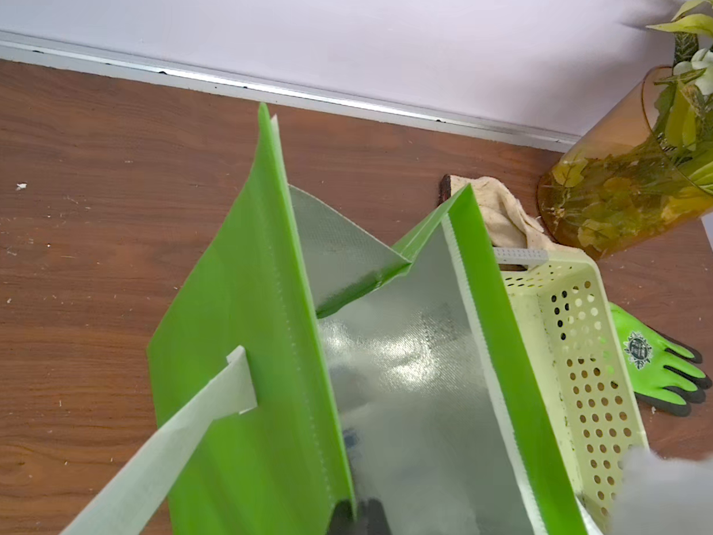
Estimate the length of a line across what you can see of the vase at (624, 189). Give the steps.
True size: about 14.6 cm
Endpoints: (597, 123), (645, 239)
Size in pixels = sqrt((645 - 597)^2 + (239 - 123)^2) = 126 px
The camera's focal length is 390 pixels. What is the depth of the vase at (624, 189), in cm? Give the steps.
Depth = focal length * true size / size in pixels = 390 * 14.6 / 126 = 45.2 cm
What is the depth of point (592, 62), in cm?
50.2
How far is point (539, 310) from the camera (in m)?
0.495
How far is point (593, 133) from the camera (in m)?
0.495
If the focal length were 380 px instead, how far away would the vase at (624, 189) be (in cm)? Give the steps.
Depth = focal length * true size / size in pixels = 380 * 14.6 / 126 = 44.0 cm
